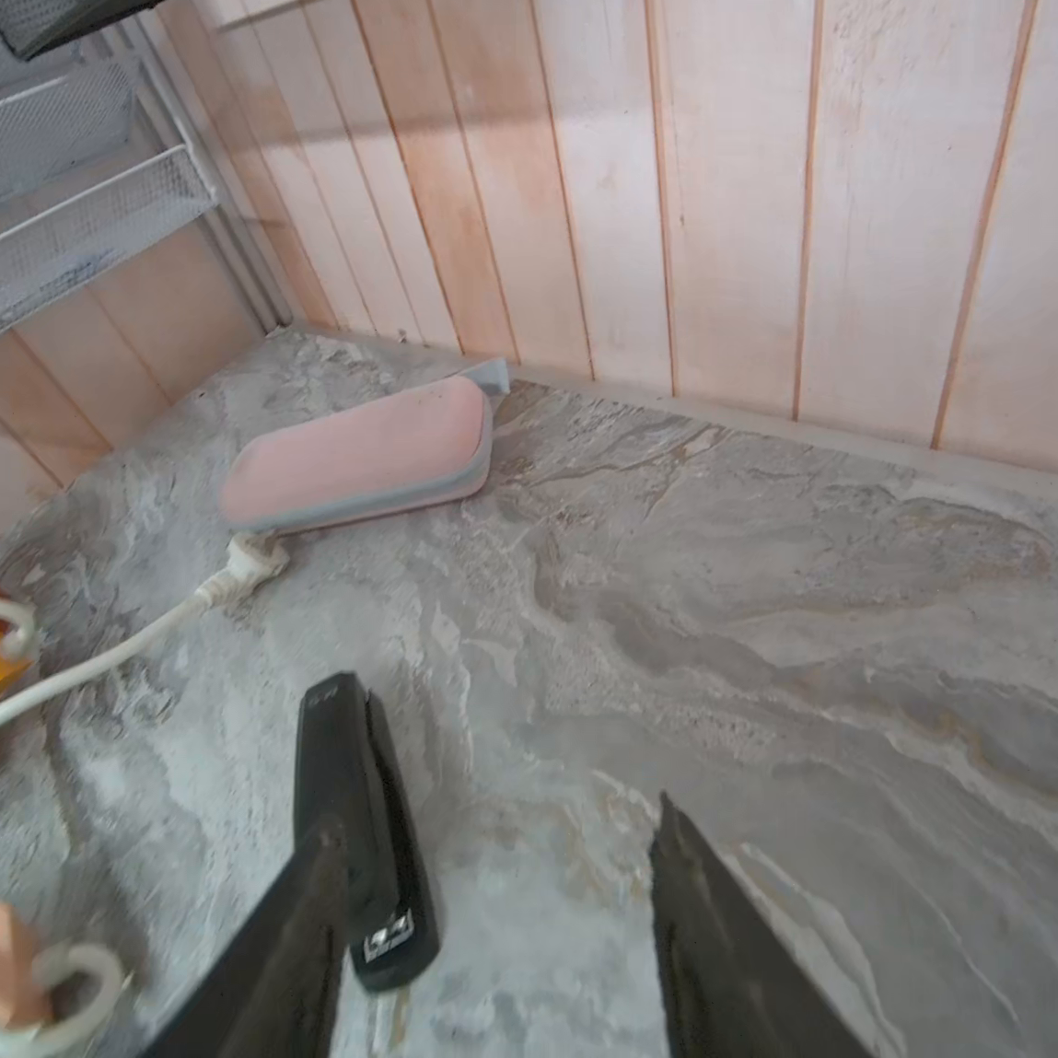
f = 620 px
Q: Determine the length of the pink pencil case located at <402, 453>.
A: 17.3 cm end to end.
